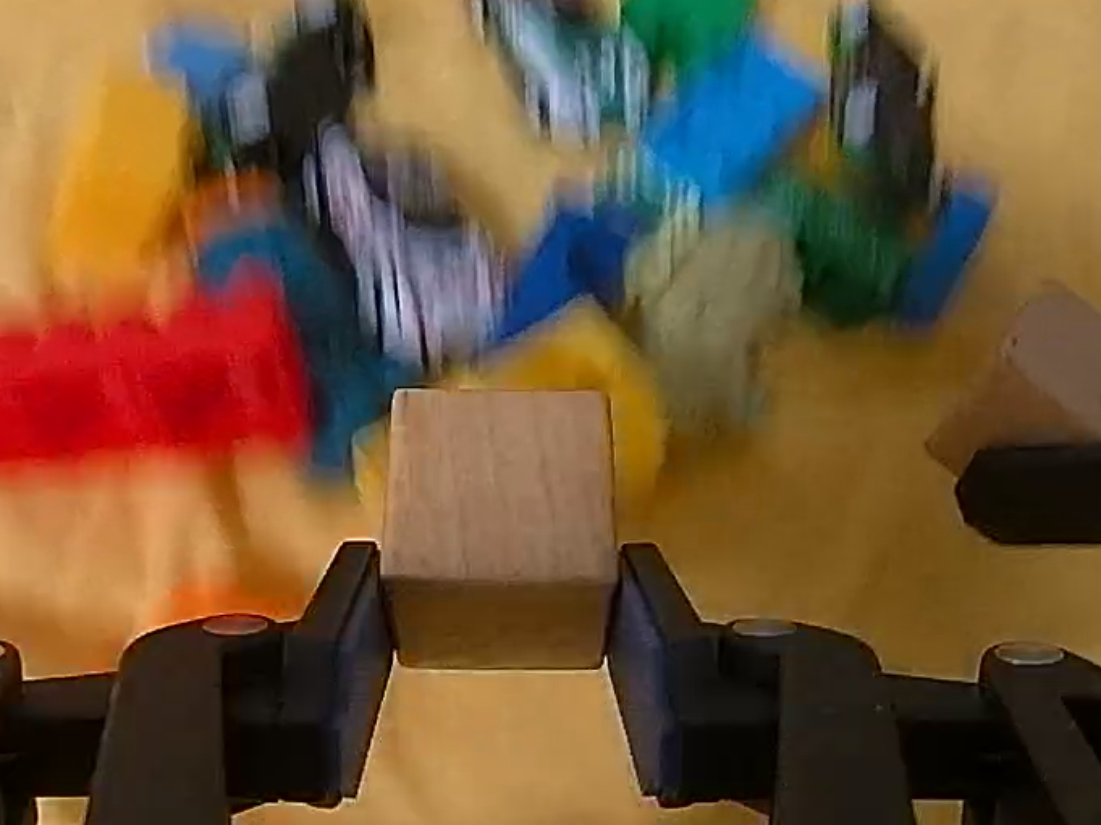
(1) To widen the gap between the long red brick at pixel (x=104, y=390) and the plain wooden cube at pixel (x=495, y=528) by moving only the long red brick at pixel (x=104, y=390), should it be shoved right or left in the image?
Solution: Left.
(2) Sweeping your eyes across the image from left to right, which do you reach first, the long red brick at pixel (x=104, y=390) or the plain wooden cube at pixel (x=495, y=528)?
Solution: The long red brick.
